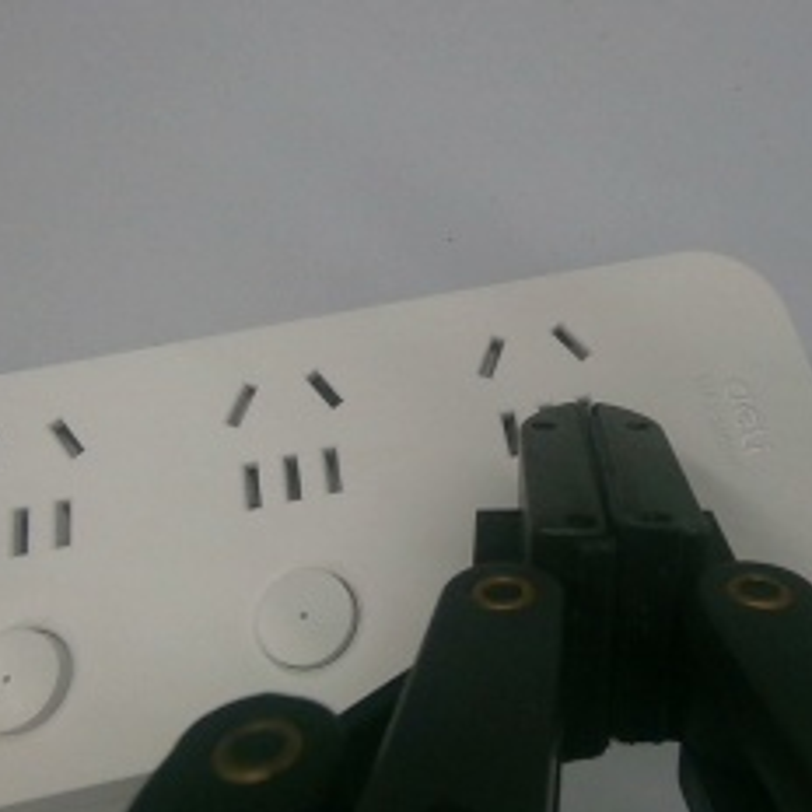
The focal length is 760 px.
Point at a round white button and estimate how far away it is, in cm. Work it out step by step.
Location: (306, 610)
Opposite edges: (257, 617), (355, 617)
Size in the image = 355 - 257 = 98 px
Physical size ~ 1.4 cm
Depth = focal length * physical size / size in the image = 760 * 1.4 / 98 = 10.9 cm
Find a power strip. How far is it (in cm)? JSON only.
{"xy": [89, 547], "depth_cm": 11.5}
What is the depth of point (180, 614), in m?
0.111
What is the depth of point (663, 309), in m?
0.131
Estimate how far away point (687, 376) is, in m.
0.126
